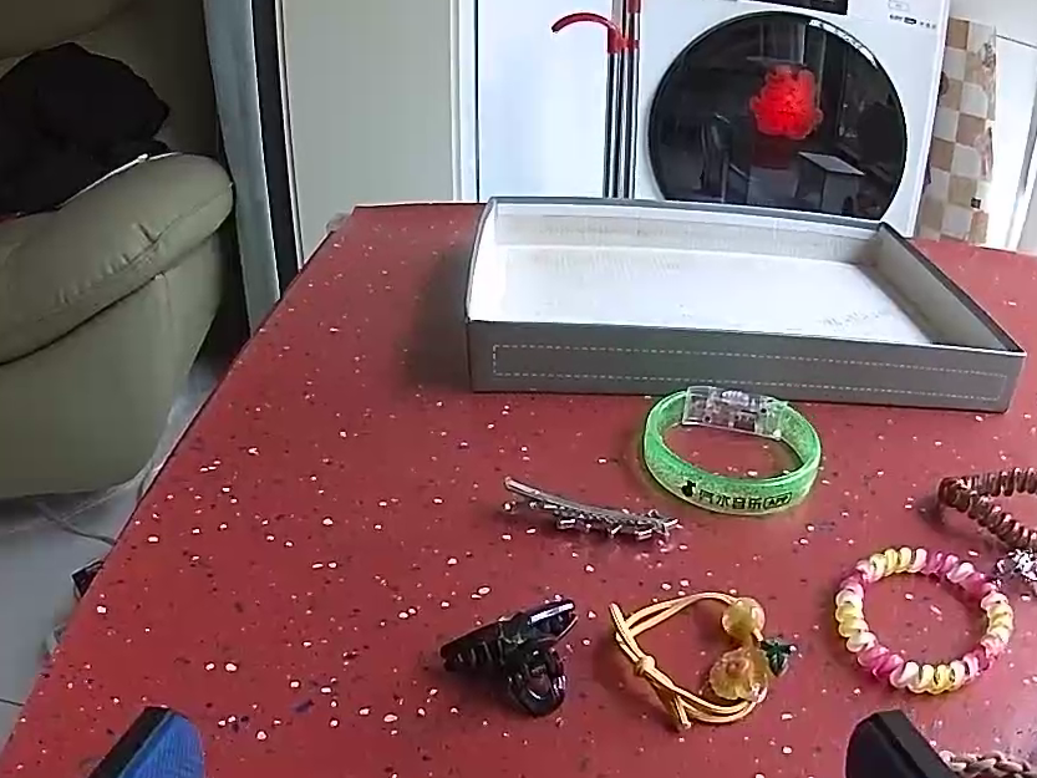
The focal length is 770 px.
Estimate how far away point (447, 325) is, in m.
0.423
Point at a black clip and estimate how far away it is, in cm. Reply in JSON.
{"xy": [516, 650], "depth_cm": 21.5}
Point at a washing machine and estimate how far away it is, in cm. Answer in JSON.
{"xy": [786, 49], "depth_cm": 112.7}
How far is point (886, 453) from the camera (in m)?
0.322
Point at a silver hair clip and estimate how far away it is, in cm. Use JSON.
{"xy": [572, 514], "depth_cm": 27.6}
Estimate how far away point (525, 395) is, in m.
0.355
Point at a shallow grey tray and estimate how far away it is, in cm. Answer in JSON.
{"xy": [591, 295], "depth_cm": 43.8}
